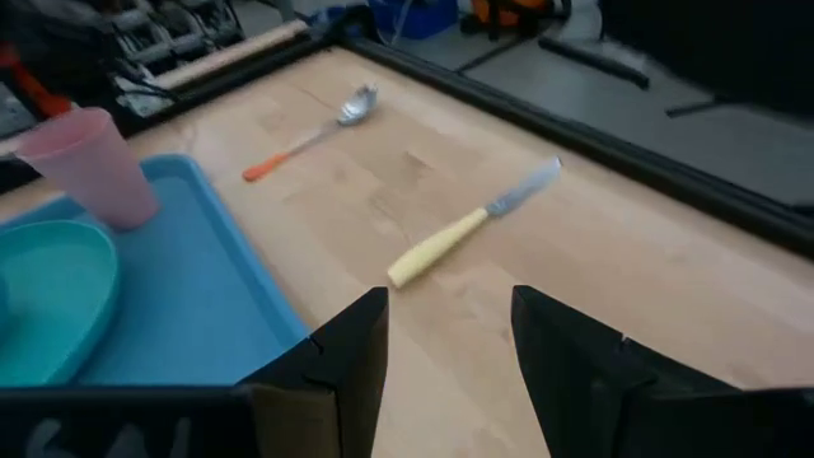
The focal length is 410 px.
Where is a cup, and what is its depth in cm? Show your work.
Position in the image: (92, 163)
Edges: (71, 197), (120, 134)
Apparent size = sqrt((120 - 71)**2 + (197 - 134)**2) = 80 px
Actual size ~ 7.5 cm
Depth = focal length * actual size / apparent size = 410 * 7.5 / 80 = 38.4 cm
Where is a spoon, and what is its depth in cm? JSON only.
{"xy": [358, 106], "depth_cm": 52.3}
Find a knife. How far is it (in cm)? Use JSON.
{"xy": [471, 227], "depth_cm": 37.2}
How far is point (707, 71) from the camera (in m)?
1.815
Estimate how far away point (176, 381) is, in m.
0.310
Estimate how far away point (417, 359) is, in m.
0.295
